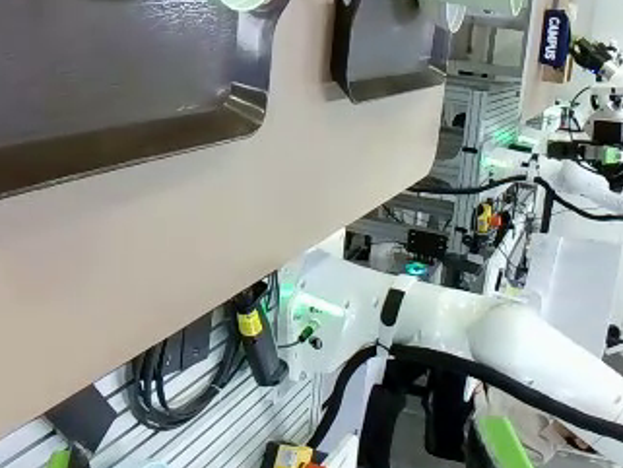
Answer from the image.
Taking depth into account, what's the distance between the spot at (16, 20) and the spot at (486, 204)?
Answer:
around 2.330 metres
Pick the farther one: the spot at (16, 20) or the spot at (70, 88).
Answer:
the spot at (70, 88)
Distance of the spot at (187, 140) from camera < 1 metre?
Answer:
yes
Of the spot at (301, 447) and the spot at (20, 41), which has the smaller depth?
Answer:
the spot at (20, 41)
